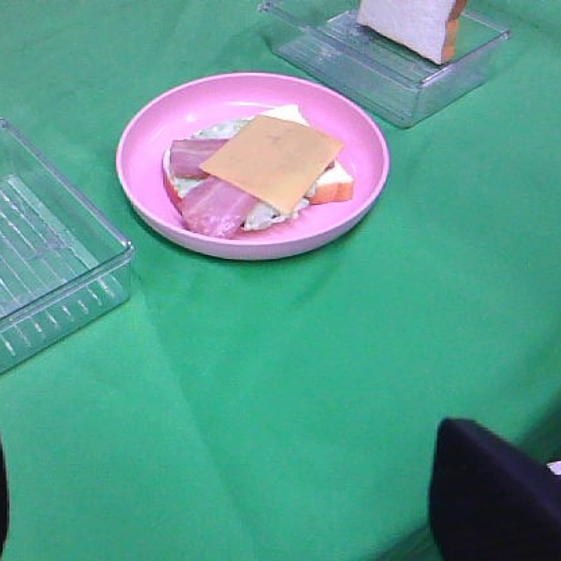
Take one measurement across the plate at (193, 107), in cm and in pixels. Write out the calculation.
True size ≈ 20.8 cm
Edges: (116, 165), (389, 165)
Size in pixels = 389 - 116 = 273 px
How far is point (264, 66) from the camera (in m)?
0.654
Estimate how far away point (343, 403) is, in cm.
40.8
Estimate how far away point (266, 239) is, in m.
0.490
